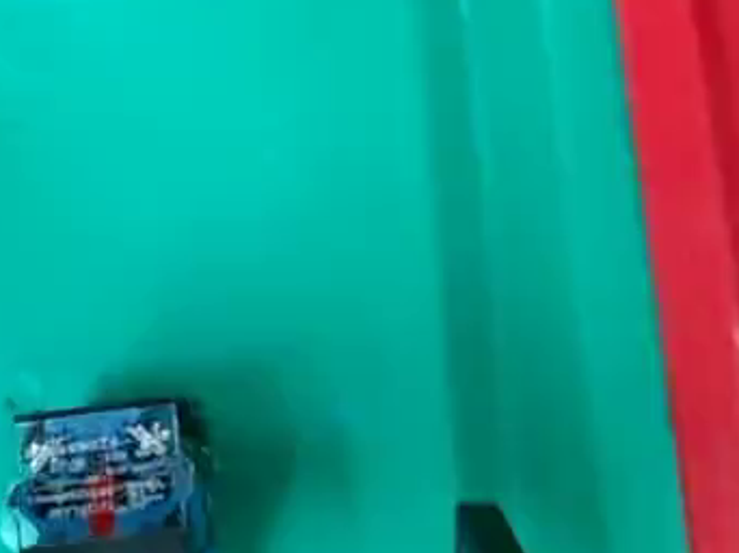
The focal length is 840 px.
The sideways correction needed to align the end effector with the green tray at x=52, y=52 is 44 millimeters left.
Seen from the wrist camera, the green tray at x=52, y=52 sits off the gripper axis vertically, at 89 millimeters up.
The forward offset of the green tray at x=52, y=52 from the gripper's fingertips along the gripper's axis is 63 millimeters.
